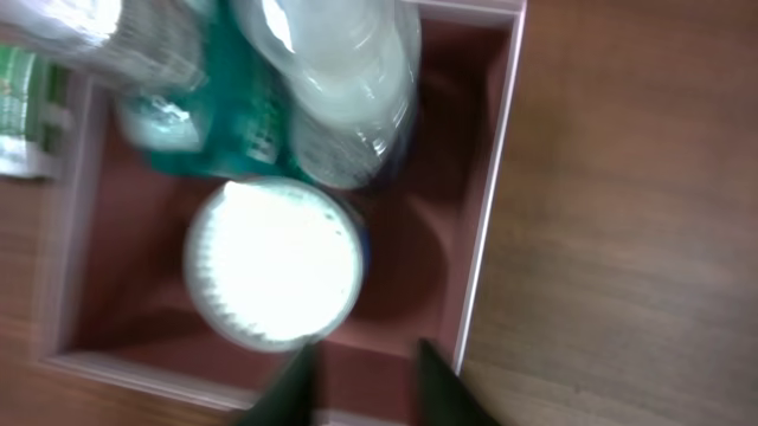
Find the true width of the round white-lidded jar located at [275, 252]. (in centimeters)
approximately 8.7 cm

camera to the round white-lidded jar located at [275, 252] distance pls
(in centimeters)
approximately 17.8 cm

